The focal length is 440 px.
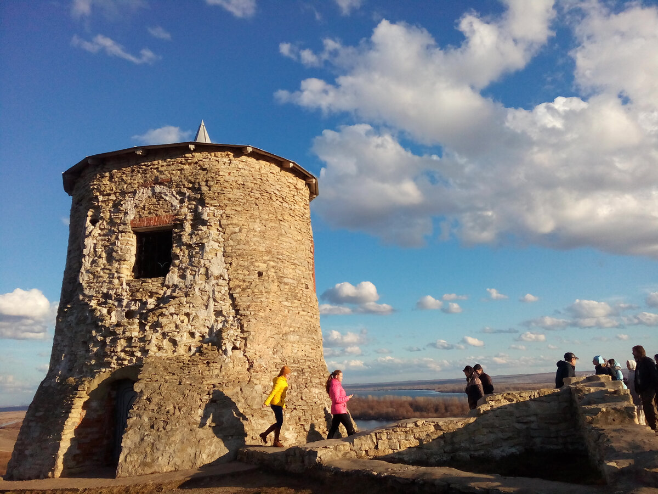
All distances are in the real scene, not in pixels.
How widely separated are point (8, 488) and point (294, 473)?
17.0ft

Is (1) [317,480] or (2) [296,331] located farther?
(2) [296,331]

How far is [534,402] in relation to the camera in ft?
24.5

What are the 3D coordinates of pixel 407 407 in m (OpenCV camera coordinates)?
(9.06, 18.60, 50.91)

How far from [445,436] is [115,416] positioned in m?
6.45

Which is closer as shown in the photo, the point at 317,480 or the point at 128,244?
the point at 317,480

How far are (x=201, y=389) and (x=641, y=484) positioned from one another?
666 centimetres

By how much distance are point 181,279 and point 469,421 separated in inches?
239

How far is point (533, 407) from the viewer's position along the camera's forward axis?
7418 mm

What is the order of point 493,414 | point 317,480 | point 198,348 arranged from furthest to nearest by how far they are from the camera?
1. point 198,348
2. point 493,414
3. point 317,480

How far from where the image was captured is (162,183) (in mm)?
9773

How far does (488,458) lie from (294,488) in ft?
11.0

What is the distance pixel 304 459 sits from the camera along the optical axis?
6.19m

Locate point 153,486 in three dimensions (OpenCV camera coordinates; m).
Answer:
(-2.66, 3.62, 6.66)

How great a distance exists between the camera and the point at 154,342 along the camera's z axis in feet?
28.3

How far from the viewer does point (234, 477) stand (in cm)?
669

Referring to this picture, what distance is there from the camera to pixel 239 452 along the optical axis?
7.58m

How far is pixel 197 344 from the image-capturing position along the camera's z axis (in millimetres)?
8711

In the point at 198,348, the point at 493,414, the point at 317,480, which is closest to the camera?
the point at 317,480

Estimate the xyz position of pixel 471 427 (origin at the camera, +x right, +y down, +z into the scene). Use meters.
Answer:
(2.33, 2.95, 7.20)

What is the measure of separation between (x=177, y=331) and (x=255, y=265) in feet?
6.65

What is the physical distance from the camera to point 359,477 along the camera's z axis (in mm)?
5379

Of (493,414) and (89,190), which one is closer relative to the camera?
(493,414)
